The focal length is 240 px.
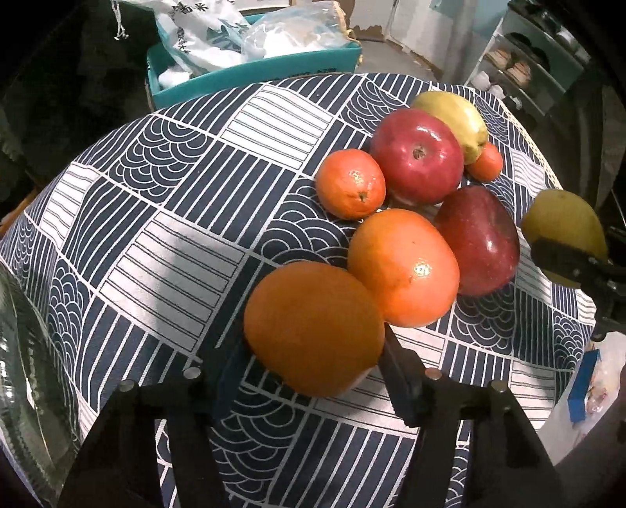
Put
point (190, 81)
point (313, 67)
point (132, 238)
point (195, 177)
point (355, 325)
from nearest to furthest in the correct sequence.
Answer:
point (355, 325)
point (132, 238)
point (195, 177)
point (190, 81)
point (313, 67)

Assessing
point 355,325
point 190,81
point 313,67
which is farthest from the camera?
point 313,67

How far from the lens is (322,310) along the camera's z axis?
8.6cm

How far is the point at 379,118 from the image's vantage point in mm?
199

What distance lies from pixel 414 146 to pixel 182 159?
16.7 cm

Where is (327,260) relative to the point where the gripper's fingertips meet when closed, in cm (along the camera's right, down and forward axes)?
(1.1, -3.7, 2.5)

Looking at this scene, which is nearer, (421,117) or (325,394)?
(325,394)

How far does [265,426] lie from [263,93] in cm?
24.9

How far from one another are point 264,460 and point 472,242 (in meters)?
0.175

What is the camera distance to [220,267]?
0.458 ft

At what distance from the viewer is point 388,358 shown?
0.289ft

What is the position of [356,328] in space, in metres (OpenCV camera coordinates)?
(0.017, 0.024, 0.088)

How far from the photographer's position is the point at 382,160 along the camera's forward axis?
0.140m

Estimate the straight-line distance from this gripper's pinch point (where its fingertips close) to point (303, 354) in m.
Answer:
0.047

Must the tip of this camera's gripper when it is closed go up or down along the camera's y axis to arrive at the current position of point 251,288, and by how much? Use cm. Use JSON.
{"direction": "up", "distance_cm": 2.0}

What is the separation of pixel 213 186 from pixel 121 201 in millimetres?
74

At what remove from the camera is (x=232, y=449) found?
101 mm

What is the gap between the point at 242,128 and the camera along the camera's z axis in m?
0.167

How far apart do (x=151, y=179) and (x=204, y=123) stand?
64 mm

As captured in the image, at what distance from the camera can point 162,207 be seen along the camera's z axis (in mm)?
141

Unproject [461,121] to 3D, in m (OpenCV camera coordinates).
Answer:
(0.120, -0.114, 0.140)

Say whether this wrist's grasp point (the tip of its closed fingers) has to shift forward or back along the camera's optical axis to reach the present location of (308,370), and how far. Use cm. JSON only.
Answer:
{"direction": "back", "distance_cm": 4.6}

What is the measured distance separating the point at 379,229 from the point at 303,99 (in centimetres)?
15.1

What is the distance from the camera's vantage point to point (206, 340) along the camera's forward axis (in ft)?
0.401

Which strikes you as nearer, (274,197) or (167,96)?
(274,197)

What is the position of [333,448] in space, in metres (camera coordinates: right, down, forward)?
(0.013, 0.110, 0.111)

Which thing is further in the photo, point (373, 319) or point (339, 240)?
point (339, 240)
